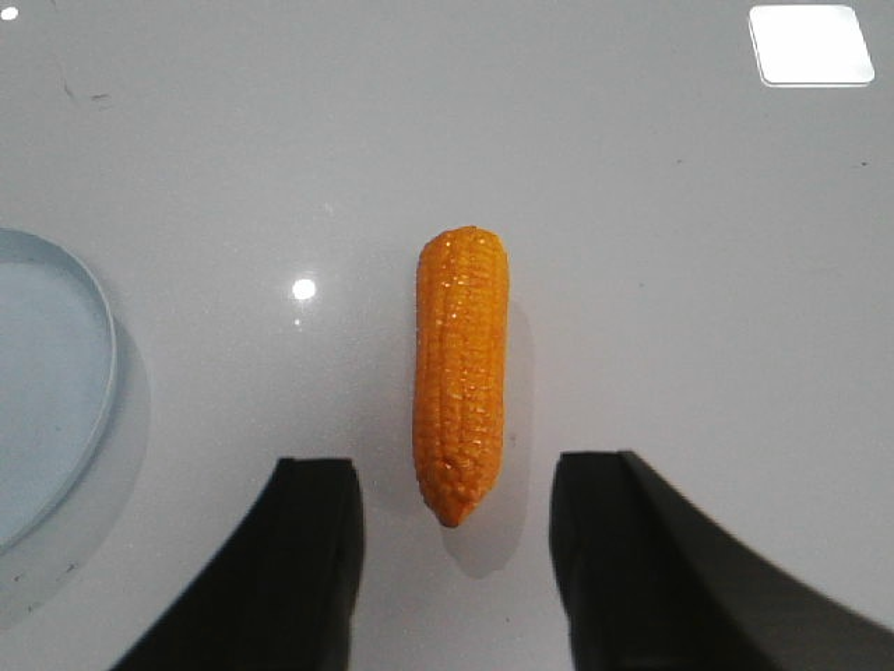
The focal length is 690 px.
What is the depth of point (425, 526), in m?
0.300
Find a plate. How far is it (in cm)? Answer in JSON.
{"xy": [57, 327], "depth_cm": 35.3}
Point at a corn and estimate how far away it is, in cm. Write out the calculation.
Position in the image: (464, 264)
Opposite edges: (457, 525), (463, 228)
Span in the image = √((463 - 457)² + (525 - 228)²) = 297 px
True span ≈ 13.2 cm
Distance from the camera = focal length · true span / span in the image = 690 · 13.2 / 297 = 30.7 cm
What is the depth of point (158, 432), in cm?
32.5
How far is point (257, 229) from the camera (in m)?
0.377
